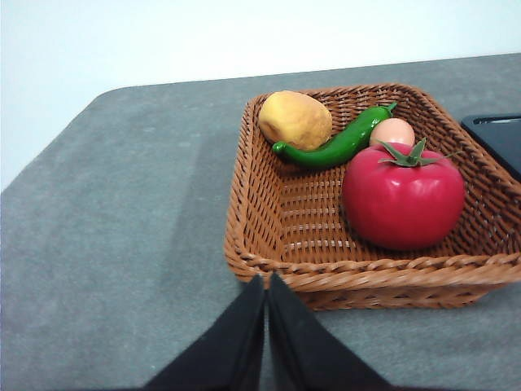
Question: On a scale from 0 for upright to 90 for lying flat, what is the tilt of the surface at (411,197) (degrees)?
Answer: 35°.

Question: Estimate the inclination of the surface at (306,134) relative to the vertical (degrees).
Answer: 2°.

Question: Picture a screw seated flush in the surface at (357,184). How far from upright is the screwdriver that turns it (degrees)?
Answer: 66°.

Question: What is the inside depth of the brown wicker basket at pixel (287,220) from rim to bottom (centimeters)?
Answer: 5.4 centimetres.

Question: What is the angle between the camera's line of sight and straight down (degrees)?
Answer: 56°.

